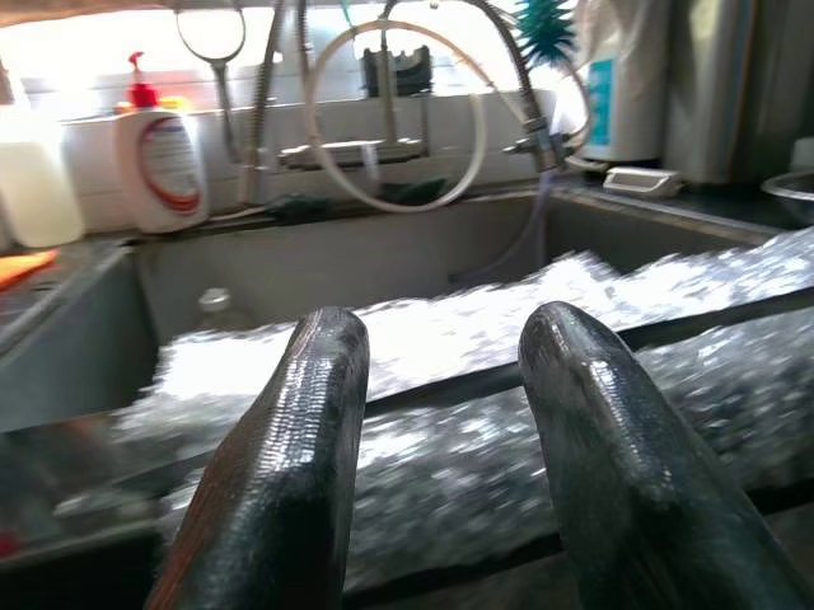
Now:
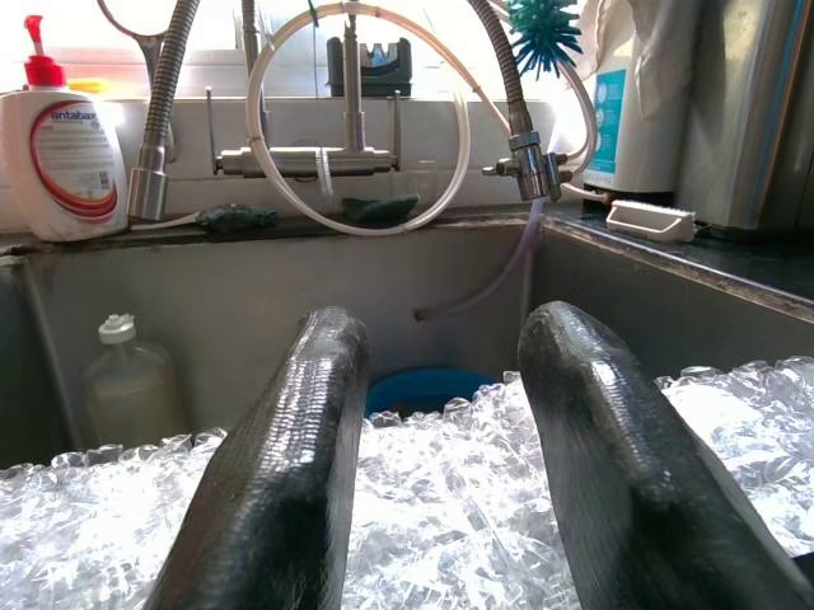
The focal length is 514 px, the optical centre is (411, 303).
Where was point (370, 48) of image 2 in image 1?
[396, 55]
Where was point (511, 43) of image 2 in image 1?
[520, 46]
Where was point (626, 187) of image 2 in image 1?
[619, 157]
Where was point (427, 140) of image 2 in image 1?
[450, 129]
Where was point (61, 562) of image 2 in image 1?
hidden
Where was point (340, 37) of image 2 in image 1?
[372, 48]
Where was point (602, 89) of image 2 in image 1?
[594, 76]
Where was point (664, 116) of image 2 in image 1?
[648, 96]
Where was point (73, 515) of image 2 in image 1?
hidden
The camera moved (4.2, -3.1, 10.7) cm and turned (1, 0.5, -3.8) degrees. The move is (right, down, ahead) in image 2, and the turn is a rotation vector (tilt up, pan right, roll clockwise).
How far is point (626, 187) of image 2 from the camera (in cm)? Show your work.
In image 1: (619, 157)
Lens distortion: small
Without the rotation = (619, 157) rotated by (-1, -0.5, 3.8) degrees = (622, 181)
Parallax in y = 181 - 187 = -6 px, too small to triangulate
Estimated depth: about 51.5 cm
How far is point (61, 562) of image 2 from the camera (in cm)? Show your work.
In image 1: hidden, so can't triangulate
Estimated depth: about 10.0 cm
